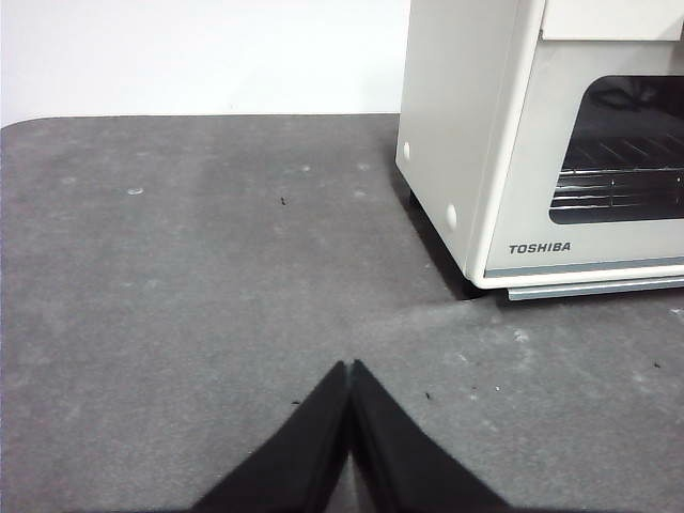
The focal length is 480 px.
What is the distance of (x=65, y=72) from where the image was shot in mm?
629

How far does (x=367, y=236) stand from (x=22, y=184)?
13.66 inches

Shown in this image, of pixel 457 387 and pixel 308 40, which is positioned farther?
pixel 308 40

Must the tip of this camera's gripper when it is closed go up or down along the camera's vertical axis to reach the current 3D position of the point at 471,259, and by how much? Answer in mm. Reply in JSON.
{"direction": "up", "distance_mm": 28}

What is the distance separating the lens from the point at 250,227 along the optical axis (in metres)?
0.425

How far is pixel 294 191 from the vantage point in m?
0.488

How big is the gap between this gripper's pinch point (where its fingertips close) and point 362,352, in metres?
0.178

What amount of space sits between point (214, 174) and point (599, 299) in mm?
382

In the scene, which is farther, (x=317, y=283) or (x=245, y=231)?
(x=245, y=231)

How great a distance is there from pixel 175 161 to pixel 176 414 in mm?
357

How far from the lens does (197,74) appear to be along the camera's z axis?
2.152 ft

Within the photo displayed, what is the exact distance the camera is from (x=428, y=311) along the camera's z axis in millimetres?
334

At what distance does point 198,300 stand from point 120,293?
55 mm

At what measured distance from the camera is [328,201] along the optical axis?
1.546 ft

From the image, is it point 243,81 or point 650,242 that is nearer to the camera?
point 650,242

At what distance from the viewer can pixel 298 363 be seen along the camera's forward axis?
0.289 meters

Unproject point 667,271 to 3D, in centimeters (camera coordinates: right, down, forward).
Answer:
(21.5, 1.0, 33.1)

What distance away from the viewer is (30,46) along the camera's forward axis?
60.7 cm

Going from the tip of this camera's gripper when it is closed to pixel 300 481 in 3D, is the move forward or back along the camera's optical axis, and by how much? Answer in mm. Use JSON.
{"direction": "back", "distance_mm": 51}

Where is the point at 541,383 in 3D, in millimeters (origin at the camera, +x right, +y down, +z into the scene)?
(111, 73, 284)

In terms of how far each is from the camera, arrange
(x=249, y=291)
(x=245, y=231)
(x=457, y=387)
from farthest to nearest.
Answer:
1. (x=245, y=231)
2. (x=249, y=291)
3. (x=457, y=387)

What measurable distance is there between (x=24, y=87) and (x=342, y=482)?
0.667m

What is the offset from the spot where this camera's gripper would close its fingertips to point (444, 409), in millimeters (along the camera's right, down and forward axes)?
(50, 53, 141)

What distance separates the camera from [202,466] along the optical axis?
9.08 inches

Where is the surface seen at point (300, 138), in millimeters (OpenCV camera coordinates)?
(-63, -151, 618)

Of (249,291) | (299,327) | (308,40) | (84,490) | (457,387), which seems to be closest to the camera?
(84,490)

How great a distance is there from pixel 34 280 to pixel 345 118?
1.515 ft
